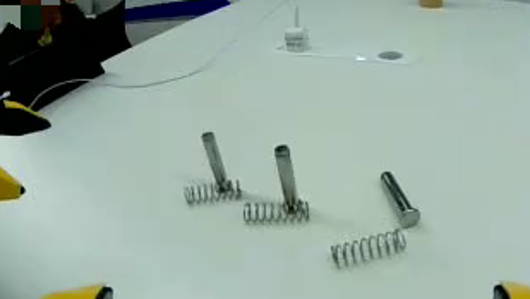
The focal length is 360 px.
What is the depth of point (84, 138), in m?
0.454
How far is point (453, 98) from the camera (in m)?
0.425
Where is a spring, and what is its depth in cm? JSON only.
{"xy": [388, 244], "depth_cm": 24.4}
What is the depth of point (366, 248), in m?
0.245
